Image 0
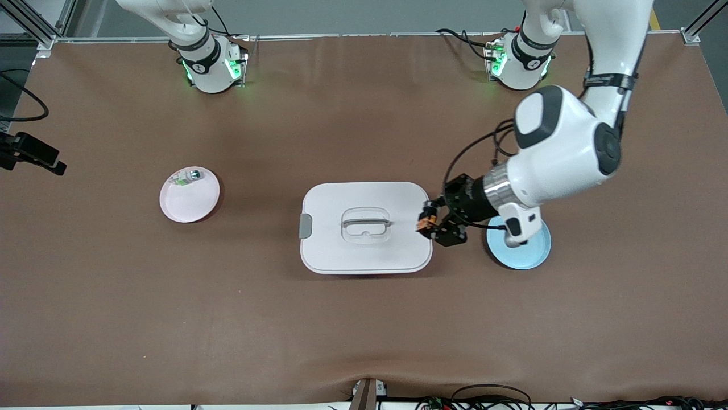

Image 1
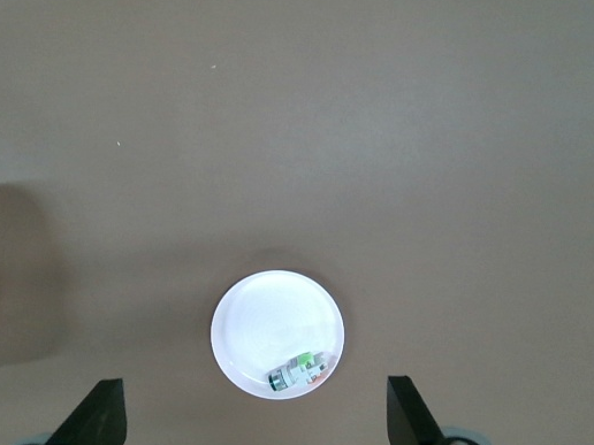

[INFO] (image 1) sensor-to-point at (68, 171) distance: 607 millimeters
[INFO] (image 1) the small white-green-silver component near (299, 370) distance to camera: 601 millimeters
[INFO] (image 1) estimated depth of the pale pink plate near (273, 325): 625 millimeters
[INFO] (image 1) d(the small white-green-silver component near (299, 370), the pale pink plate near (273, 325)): 71 millimeters
